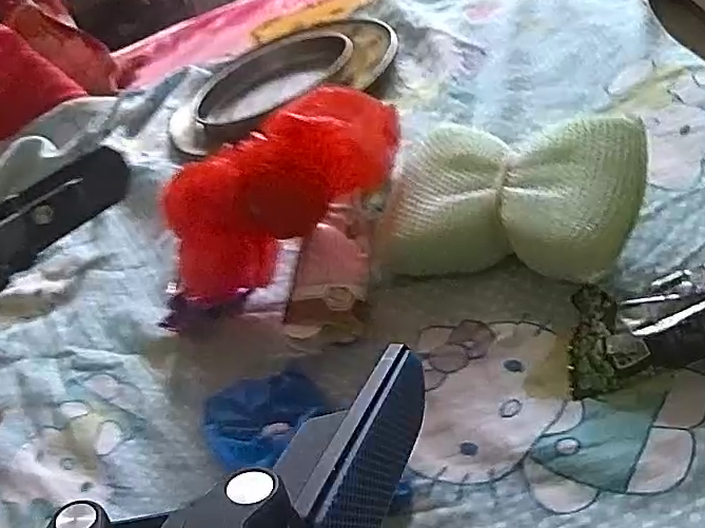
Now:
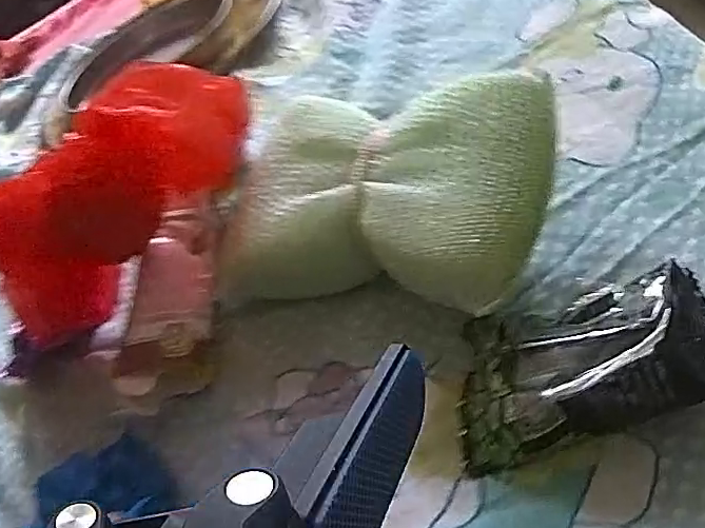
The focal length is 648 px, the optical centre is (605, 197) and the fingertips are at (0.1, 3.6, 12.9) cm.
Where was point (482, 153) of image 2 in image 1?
[595, 170]
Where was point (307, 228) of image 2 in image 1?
[454, 219]
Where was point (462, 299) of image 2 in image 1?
[577, 272]
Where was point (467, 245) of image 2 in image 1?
[584, 231]
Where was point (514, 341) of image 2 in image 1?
[614, 301]
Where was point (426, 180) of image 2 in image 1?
[553, 188]
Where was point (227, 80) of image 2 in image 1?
[387, 106]
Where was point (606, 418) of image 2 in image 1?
[678, 353]
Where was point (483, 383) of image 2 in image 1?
[589, 330]
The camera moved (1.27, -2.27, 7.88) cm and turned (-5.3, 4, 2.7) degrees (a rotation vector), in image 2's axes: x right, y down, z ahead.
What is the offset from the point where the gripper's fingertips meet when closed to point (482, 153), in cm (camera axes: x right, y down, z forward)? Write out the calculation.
Same point in image 1: (595, 170)
Lens distortion: small
Corrected for the turn = (595, 170) rotated by (5.3, -4, -2.7) degrees = (547, 111)
Shift in x = 547 - 482 = 65 px
Pixels from centre = 547 - 605 = -58 px
Depth = (focal length * move right - pixels from centre * move ahead) / shift = (648 * 1.27 - (-58) * 7.88) / 65 = (822.96 - (-457.04)) / 65 = 1280 / 65 = 19.7 cm
Right of the camera = (x - centre x) * depth / focal length = (482 - 605) * 19.7 / 648 = -3.7 cm
Down from the camera = (y - centre y) * depth / focal length = (153 - 197) * 19.7 / 648 = -1.3 cm
From the fingertips = (right, down, depth) - fingertips = (-3.7, -1.3, 19.7) - (0.1, 3.6, 12.9) = (-3.8, -4.9, 6.8) cm
Is that point where the fingertips would close? no
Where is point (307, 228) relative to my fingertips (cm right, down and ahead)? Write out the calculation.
Same point in image 1: (454, 219)
Lens distortion: too large to triangulate
Estimated depth ~ 19.7 cm
Right of the camera ~ -9.8 cm
Down from the camera ~ 1.0 cm
From the fingertips = (right, down, depth) - fingertips = (-9.8, 1.0, 19.7) - (0.1, 3.6, 12.9) = (-9.9, -2.6, 6.8) cm
Is that point where the fingertips would close? no
